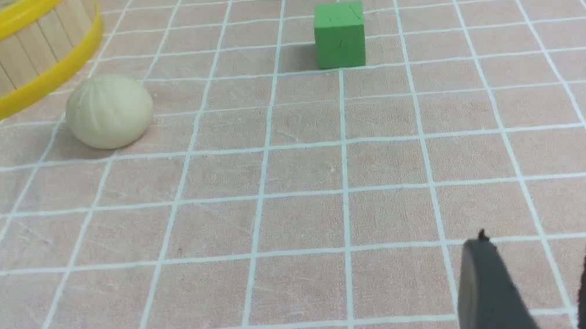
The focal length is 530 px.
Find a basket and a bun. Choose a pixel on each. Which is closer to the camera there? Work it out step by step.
Basket: at (19, 54), depth ≈ 36.5 cm
Bun: at (108, 110), depth ≈ 32.1 cm
Comparison: 32.1 < 36.5
Answer: bun
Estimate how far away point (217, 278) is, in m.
0.262
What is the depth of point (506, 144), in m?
0.310
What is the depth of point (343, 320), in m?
0.240
